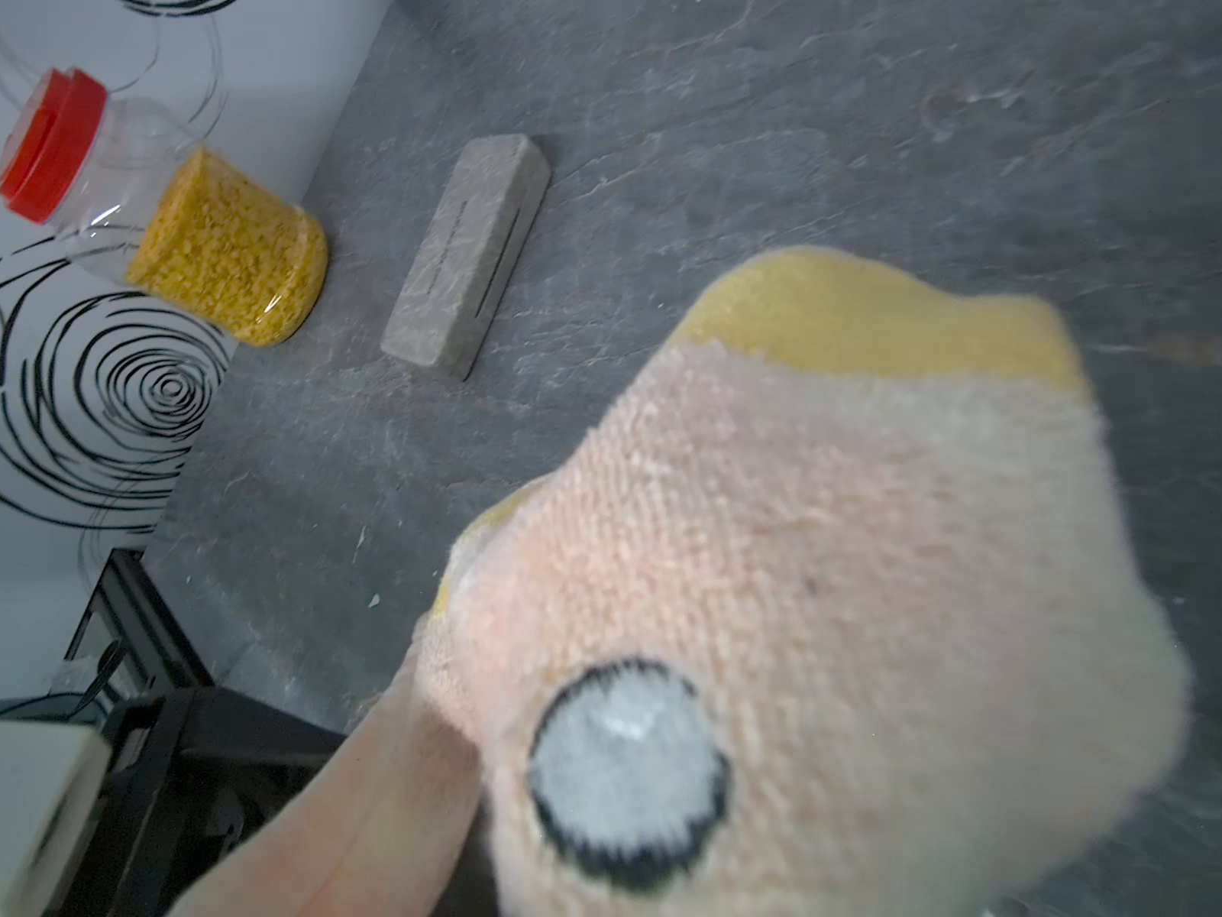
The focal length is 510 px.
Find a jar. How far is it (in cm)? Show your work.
Pixel: (160, 218)
Edges: (127, 285), (201, 143)
Span in pixels = √((201 − 127)² + (285 − 143)²) = 160 px
Real span ≈ 12.3 cm
Depth = focal length × real span ÷ span in pixels = 510 × 12.3 ÷ 160 = 39.2 cm
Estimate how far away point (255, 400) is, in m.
0.511
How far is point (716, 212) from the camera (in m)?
0.287
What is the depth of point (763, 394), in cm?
6.3
